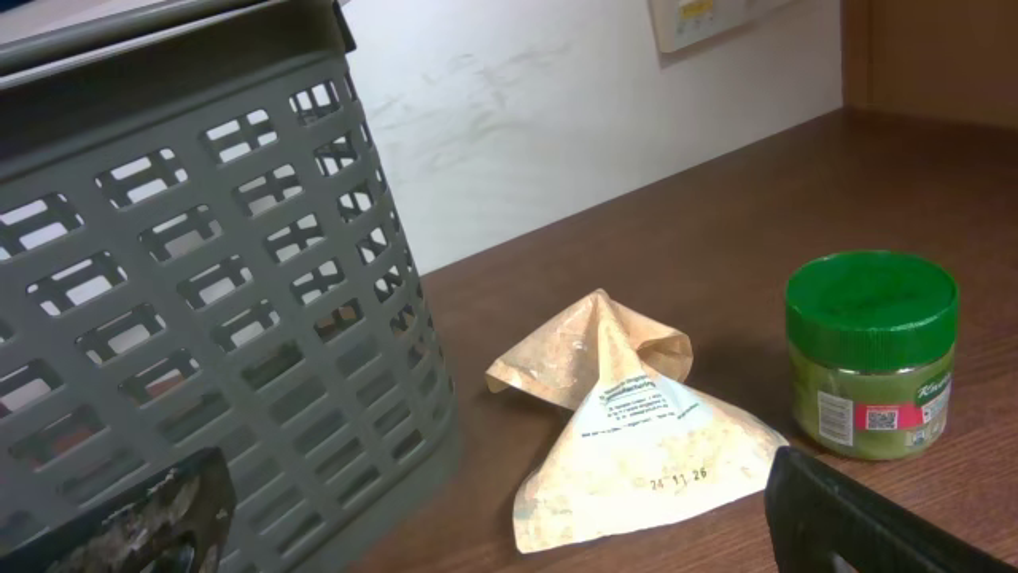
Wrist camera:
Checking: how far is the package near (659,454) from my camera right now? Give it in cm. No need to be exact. Seen from the camera, the package near (659,454) lies at a depth of 24 centimetres.
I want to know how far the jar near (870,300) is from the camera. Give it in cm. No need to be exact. The estimated depth of the jar near (870,300) from the camera is 23 centimetres.
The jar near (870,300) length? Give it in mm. The real-world length of the jar near (870,300) comes to approximately 102 millimetres.
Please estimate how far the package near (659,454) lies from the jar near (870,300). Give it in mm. The straight-line distance between the package near (659,454) and the jar near (870,300) is 119 millimetres.
